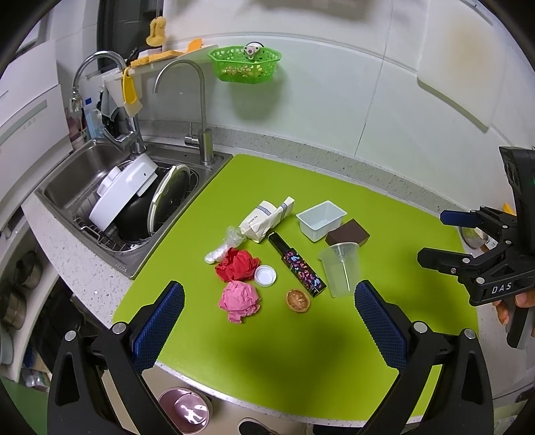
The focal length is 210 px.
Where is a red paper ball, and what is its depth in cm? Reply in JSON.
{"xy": [237, 265], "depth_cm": 26.8}
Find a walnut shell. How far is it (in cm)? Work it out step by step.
Pixel: (297, 300)
Endpoints: (285, 296), (310, 305)
Size in pixels = sqrt((310 - 285)**2 + (305 - 296)**2) = 27 px
True size ~ 3.7 cm
Depth = focal length * true size / size in pixels = 210 * 3.7 / 27 = 28.8 cm
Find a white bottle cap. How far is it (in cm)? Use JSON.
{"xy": [265, 275], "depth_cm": 30.3}
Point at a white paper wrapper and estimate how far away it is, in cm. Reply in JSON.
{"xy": [267, 221], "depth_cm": 31.9}
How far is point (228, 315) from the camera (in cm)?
26.0
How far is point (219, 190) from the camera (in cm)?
42.8
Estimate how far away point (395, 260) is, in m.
0.347
